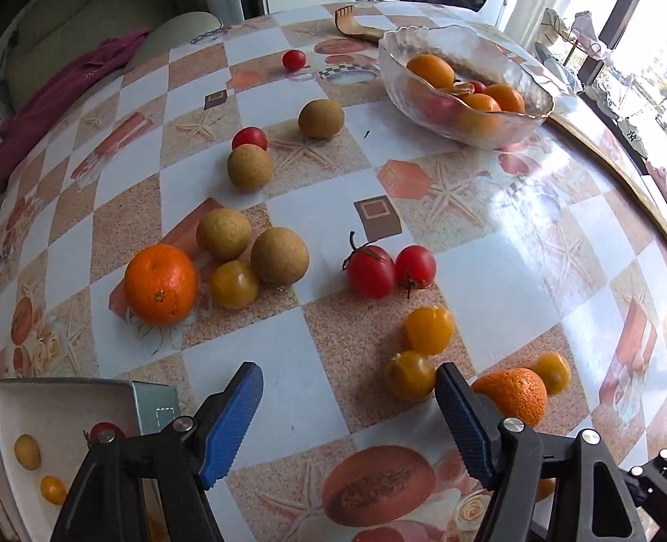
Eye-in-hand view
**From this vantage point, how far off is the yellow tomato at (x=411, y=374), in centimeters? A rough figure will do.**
10 cm from the camera.

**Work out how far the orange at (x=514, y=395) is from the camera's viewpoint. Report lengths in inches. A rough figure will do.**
Its depth is about 3 in.

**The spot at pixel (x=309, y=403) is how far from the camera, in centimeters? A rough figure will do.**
About 12 cm from the camera.

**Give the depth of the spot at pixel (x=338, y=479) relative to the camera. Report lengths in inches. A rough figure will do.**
Its depth is about 4 in.

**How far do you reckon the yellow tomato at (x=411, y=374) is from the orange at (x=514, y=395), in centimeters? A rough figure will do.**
About 4 cm, straight-line.

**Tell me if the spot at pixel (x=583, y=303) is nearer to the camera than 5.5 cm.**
no

